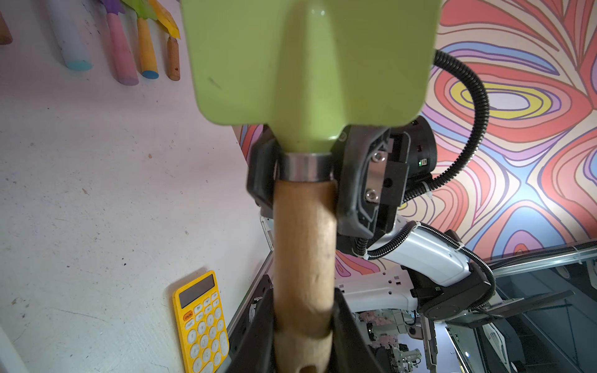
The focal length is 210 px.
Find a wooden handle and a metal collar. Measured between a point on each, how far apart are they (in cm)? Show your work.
Wooden handle: at (303, 242), depth ≈ 6.9 cm
Metal collar: at (304, 168), depth ≈ 6.7 cm
Gap across the image ≈ 2.3 cm
Depth gap = 6.9 − 6.7 = 0.2 cm
Straight-line distance = √(gap across the image² + depth gap²) = √(2.3² + 0.2²) = 2.3 cm
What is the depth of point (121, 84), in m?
0.329
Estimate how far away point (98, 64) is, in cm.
30.5
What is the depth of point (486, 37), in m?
0.506
